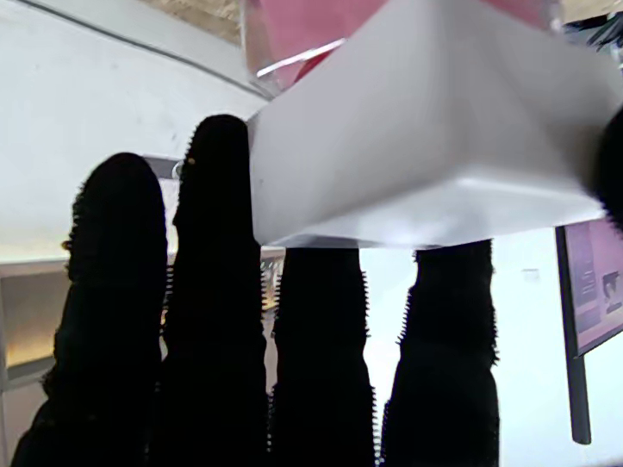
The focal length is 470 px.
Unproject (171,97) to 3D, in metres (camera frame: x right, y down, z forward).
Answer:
(-0.234, -0.228, 0.778)

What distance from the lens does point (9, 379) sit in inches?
22.12

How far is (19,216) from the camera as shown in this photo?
58.4cm

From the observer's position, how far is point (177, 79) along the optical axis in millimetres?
789

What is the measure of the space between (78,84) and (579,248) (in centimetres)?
76.7

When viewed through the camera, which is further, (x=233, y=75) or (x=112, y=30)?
(x=233, y=75)

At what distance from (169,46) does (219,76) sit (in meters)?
0.134

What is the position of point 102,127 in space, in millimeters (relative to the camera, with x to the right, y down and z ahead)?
(-301, -154, 672)

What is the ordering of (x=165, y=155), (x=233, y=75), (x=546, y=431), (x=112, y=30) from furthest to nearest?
(x=546, y=431) > (x=233, y=75) > (x=165, y=155) > (x=112, y=30)

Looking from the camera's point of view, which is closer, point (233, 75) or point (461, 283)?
point (461, 283)

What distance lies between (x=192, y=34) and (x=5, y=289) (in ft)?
1.538

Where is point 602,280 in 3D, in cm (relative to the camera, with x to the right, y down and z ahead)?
(47.0, 7.5, 75.6)

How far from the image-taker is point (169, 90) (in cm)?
77.5

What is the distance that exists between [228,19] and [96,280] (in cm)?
70.4

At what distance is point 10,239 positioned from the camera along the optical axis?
22.63 inches

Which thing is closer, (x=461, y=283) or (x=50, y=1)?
(x=461, y=283)

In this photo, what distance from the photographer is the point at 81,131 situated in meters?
0.648

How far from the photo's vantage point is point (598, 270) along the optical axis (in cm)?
74.9

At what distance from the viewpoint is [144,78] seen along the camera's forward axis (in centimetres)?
73.1

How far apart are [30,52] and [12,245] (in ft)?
0.804

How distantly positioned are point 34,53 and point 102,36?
0.109 metres

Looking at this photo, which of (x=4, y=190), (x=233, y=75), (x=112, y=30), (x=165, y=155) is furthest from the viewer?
(x=233, y=75)

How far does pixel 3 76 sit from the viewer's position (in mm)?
565
